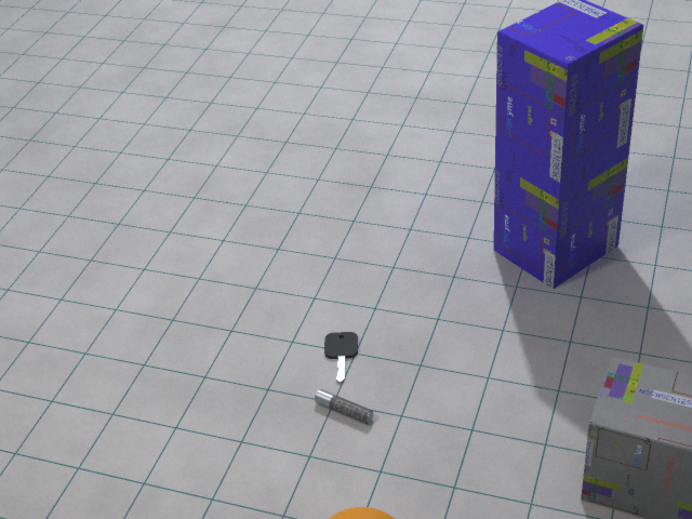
The distance separating the key @ (x=341, y=349) and the box @ (x=563, y=136) is roughly 23cm.
The distance separating the spot at (x=314, y=474) and the battery @ (x=344, y=407) is roughly 6cm.
The distance separating the spot at (x=532, y=168) and the spot at (x=95, y=47) is roughly 62cm.
The distance separating the spot at (x=532, y=144) and the spot at (x=475, y=150) is roughly 22cm.
The distance separating the spot at (x=205, y=313) and the spot at (x=542, y=282) is roughly 27cm.
The camera sees the box @ (x=563, y=136) at a depth of 76cm.
The range offset of the spot at (x=95, y=47) beyond the battery @ (x=344, y=407) is 45cm.
The spot at (x=314, y=474) has a depth from the camera of 73cm.
